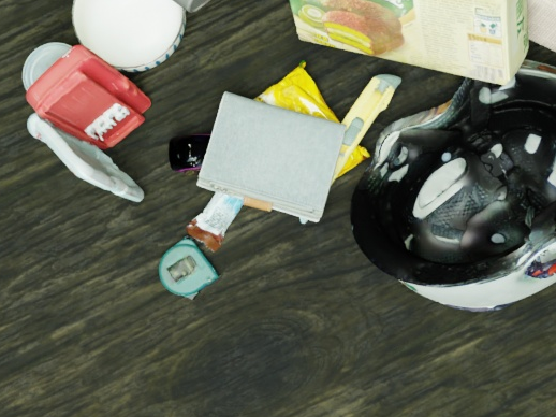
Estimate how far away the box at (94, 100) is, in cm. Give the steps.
Opposite edges: (22, 79), (143, 192)
Physical size ≈ 16.0 cm
Apparent size = √((143 − 22)² + (192 − 79)²) = 166 px
Focal length ≈ 980 px
Depth = focal length × physical size ÷ apparent size = 980 × 16.0 ÷ 166 = 94.5 cm
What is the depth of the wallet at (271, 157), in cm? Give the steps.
Opposite edges: (208, 142), (333, 179)
Physical size ≈ 13.1 cm
Apparent size = √((333 − 208)² + (179 − 142)²) = 130 px
Depth = focal length × physical size ÷ apparent size = 980 × 13.1 ÷ 130 = 98.8 cm
